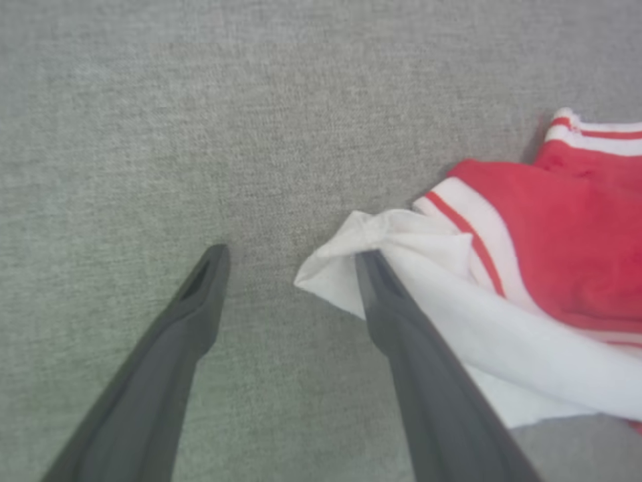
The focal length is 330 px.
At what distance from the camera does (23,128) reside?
98mm

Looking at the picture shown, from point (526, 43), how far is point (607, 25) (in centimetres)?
5.3

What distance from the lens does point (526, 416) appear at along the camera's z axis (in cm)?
12.0

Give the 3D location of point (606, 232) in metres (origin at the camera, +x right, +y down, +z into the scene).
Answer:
(0.101, -0.003, 0.116)

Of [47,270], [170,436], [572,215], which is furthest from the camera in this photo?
[572,215]

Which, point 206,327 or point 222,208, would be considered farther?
point 222,208

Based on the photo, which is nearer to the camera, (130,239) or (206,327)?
(206,327)

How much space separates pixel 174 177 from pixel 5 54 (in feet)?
0.239

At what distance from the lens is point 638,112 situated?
14.7 cm

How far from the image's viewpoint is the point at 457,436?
0.056m

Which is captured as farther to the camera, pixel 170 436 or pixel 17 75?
pixel 17 75

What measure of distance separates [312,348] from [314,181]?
5.7 cm

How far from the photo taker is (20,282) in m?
0.095

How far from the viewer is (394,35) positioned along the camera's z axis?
125mm

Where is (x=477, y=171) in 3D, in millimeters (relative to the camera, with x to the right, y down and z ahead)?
(56, -25, 118)

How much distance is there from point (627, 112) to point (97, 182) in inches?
8.69

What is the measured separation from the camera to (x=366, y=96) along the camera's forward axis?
0.396 feet

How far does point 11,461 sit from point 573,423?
0.203 metres

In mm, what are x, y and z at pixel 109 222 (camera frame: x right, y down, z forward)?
(-68, -6, 101)

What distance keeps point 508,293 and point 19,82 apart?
18.0 centimetres

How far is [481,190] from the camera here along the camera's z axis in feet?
0.377

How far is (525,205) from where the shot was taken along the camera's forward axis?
0.114 meters

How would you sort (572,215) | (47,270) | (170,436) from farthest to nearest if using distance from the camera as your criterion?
1. (572,215)
2. (47,270)
3. (170,436)
